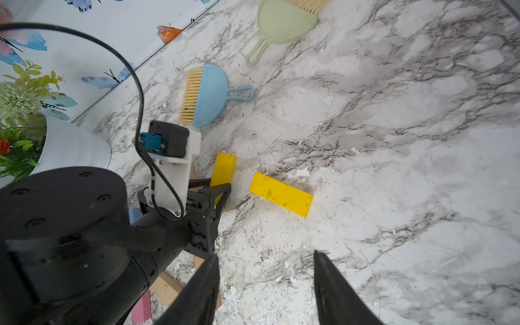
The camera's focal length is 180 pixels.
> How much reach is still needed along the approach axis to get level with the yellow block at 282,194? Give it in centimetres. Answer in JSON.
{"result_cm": 14.8}
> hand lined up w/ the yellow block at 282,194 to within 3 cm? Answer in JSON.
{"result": false}
